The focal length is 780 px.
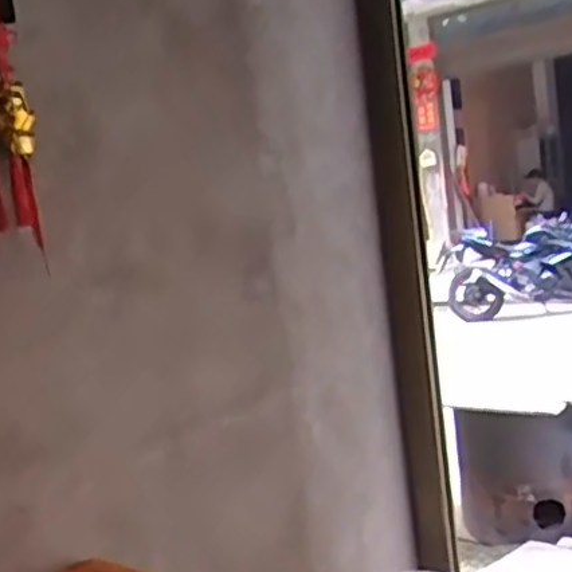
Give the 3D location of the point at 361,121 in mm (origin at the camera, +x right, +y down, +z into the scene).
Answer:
(157, -341, 1624)

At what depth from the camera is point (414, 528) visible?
1.590 meters

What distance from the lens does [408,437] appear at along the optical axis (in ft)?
5.459

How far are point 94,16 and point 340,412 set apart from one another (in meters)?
0.815

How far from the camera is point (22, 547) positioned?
0.954m

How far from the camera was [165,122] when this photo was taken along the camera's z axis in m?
1.271

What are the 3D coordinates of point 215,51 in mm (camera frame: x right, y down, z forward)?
(-117, -390, 1288)

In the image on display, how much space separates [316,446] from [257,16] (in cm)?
75.9

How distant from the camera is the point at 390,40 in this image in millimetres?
1541

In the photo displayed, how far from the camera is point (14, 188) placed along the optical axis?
3.031ft

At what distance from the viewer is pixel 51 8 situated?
45.89 inches

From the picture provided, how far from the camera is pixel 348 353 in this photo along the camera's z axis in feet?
4.922

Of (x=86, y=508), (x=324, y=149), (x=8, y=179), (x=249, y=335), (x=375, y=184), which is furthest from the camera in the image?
(x=375, y=184)

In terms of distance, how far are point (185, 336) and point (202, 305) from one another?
0.180ft

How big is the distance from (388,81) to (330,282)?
42.8 centimetres

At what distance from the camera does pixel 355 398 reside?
150.4 centimetres

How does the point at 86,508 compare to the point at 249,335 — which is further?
the point at 249,335

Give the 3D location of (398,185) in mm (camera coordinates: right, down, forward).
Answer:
(224, -201, 1577)

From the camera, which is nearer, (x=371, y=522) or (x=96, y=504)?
(x=96, y=504)

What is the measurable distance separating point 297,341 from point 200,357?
8.38 inches

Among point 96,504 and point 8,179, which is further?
point 96,504

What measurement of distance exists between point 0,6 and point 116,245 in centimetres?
34.9

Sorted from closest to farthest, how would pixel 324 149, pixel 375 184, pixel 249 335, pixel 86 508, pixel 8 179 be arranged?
pixel 8 179 < pixel 86 508 < pixel 249 335 < pixel 324 149 < pixel 375 184
